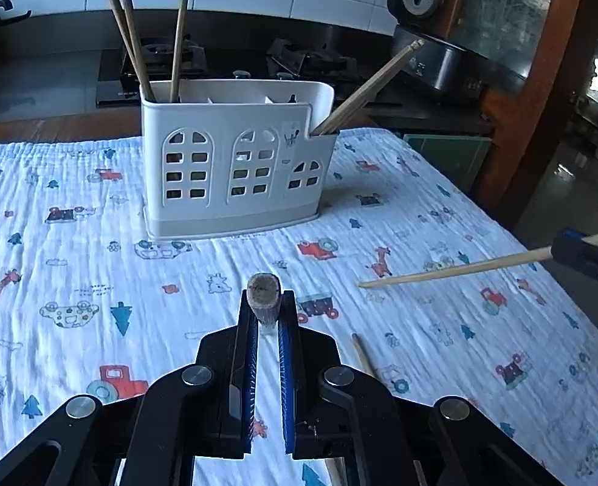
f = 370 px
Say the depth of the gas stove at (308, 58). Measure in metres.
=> Around 0.904 metres.
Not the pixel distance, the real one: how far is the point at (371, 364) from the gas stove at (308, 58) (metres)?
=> Around 0.844 metres.
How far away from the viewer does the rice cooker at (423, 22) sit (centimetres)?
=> Around 110.8 centimetres.
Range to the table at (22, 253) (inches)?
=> Around 11.5 inches.
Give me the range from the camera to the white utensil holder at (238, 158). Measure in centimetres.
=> Around 32.8 centimetres.
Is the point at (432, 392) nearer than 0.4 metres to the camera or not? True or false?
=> True.
